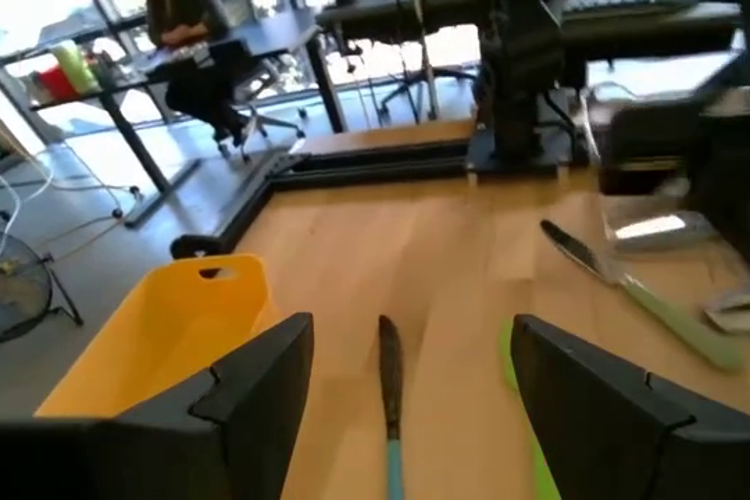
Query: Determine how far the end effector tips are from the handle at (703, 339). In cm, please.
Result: Roughly 32.6 cm.
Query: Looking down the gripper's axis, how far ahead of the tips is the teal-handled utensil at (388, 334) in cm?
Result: Roughly 27.3 cm.
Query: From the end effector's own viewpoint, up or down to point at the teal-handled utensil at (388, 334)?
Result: Down.
